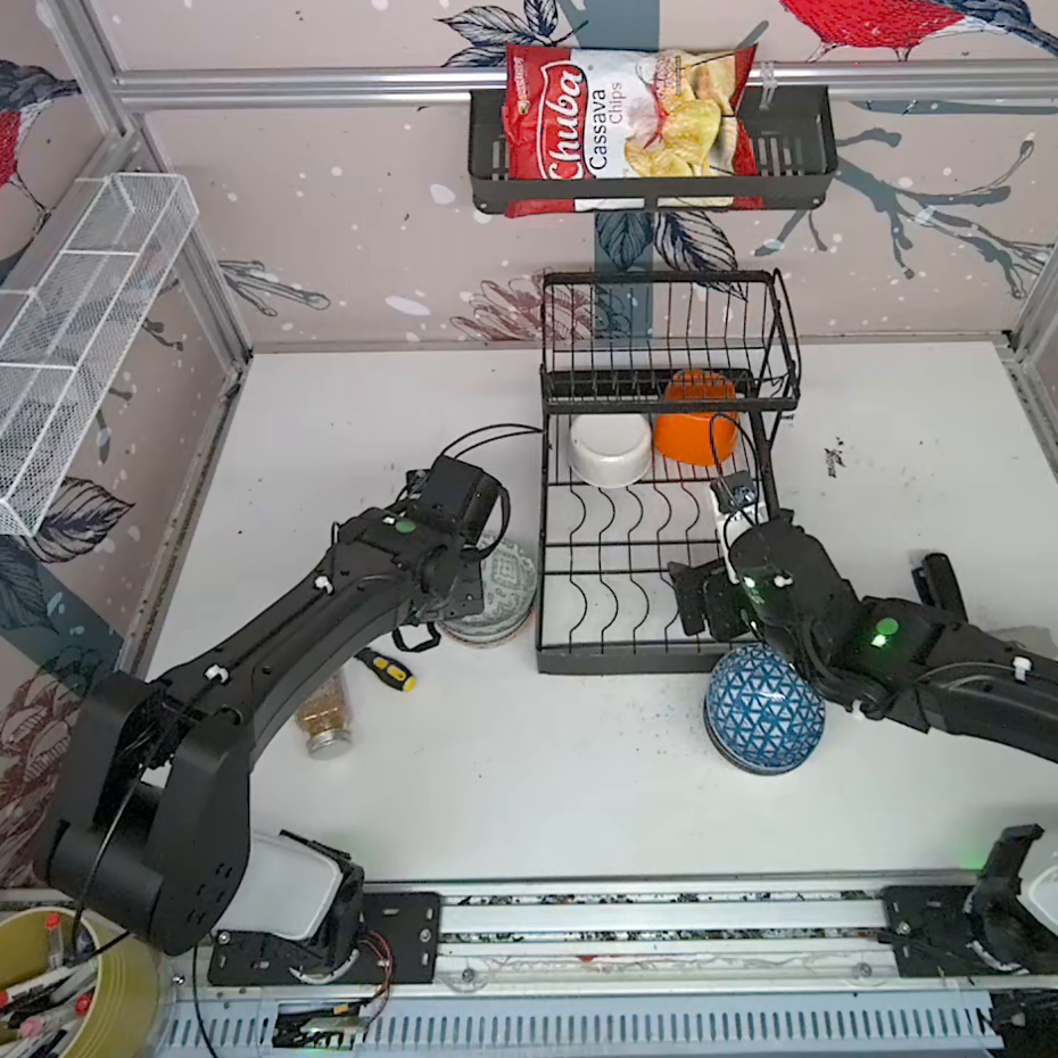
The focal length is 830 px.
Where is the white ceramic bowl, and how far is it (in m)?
(602, 448), 1.022 m
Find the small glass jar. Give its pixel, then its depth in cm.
(324, 717), 83.7 cm
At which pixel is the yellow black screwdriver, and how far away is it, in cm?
(386, 668), 89.4 cm
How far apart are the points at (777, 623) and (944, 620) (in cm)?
11.8
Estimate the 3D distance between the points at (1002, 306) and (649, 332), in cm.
52.6
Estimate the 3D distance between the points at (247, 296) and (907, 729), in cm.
103.6
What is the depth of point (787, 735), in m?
0.820
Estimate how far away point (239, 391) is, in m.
1.211
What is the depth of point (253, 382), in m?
1.217
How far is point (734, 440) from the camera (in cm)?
107.6
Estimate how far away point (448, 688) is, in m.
0.903
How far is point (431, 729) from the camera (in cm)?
88.7
